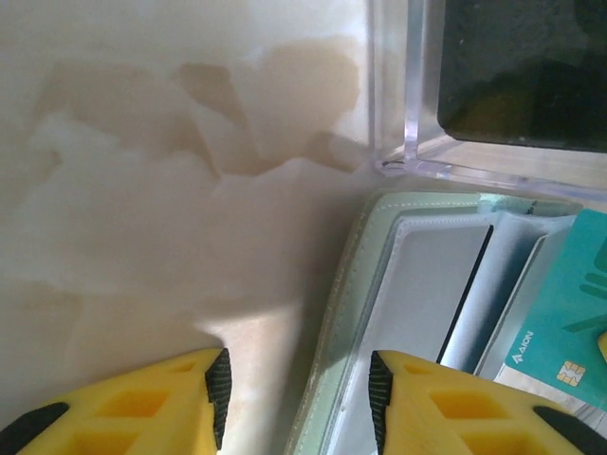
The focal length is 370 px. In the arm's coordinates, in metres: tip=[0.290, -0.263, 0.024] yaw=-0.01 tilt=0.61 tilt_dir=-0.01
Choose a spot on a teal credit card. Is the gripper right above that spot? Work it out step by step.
Teal credit card: pixel (555, 350)
Where the gripper would land: (278, 342)
Error right in the image ~ 0.138 m
Error up in the image ~ -0.057 m
Image right, in the arm's axes = (cos(yaw), sin(yaw)) = (cos(-0.01), sin(-0.01)) = (1.000, -0.010)
Image up, in the arm's axes = (-sin(yaw), cos(yaw)) = (0.010, 1.000)
Move = error right * image right + error up * image up = 0.138 * (1.000, -0.010) + (-0.057) * (0.010, 1.000) = (0.137, -0.058) m
Target = tip + move = (0.290, -0.263) + (0.137, -0.058) = (0.427, -0.321) m
Length of the move = sqrt(0.137**2 + (-0.058)**2) = 0.149 m
Lined up (within 0.02 m)? 0.149 >= 0.02, so no
